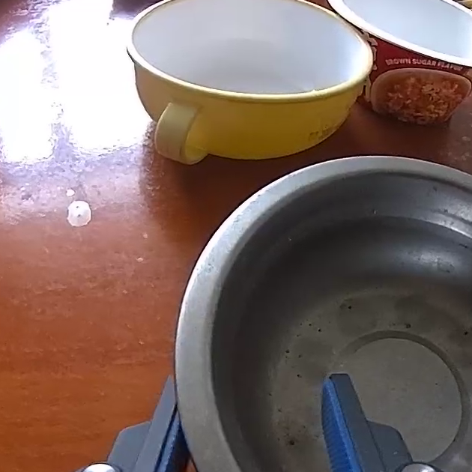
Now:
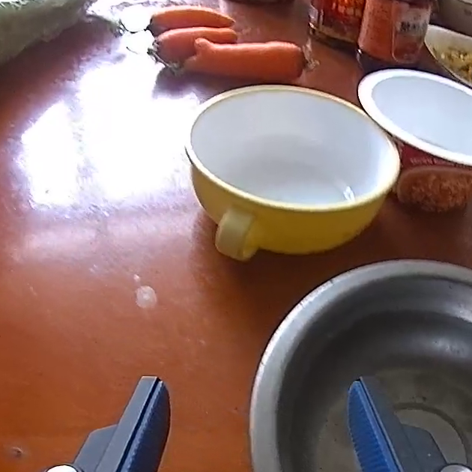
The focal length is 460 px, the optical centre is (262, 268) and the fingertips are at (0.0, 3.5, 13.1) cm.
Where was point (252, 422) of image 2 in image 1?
[177, 342]
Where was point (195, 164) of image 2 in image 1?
[137, 61]
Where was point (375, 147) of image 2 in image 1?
[346, 44]
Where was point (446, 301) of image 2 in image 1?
[430, 207]
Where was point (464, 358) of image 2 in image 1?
[454, 276]
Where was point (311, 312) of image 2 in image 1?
[262, 207]
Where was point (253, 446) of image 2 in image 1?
[179, 377]
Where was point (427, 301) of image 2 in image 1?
[408, 206]
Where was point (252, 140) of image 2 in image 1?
[206, 43]
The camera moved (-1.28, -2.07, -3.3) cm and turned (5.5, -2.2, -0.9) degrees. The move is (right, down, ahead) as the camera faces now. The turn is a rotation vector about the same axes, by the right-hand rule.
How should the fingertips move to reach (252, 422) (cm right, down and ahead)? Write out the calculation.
Same point in image 1: (177, 342)
Lens distortion: small
Without the rotation = (177, 342) rotated by (-5.5, 2.2, 0.9) degrees = (192, 386)
Shift in x = 192 − 252 = -60 px
Pixels from centre = 192 − 262 = -70 px
Depth = (focal length × move right − pixels from centre × move ahead) ÷ shift = (460 × (-1.28) − (-70) × (-3.3)) ÷ (-60) = (-588.8 − 231) ÷ (-60) = -819.8 ÷ (-60) = 13.7 cm
Right of the camera ≈ -0.3 cm
Down from the camera ≈ 4.8 cm
From the fingertips = (right, down, depth) − fingertips = (-0.3, 4.8, 13.7) − (0.0, 3.5, 13.1) = (-0.3, 1.3, 0.6) cm
Between the fingers? maybe
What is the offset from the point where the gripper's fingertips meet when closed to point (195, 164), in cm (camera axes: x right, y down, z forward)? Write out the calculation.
Same point in image 1: (137, 61)
Lens distortion: too large to triangulate
Depth ≈ 21.1 cm
Right of the camera ≈ -3.2 cm
Down from the camera ≈ -4.9 cm
From the fingertips = (right, down, depth) − fingertips = (-3.2, -4.9, 21.1) − (0.0, 3.5, 13.1) = (-3.2, -8.4, 8.0) cm
Between the fingers? no
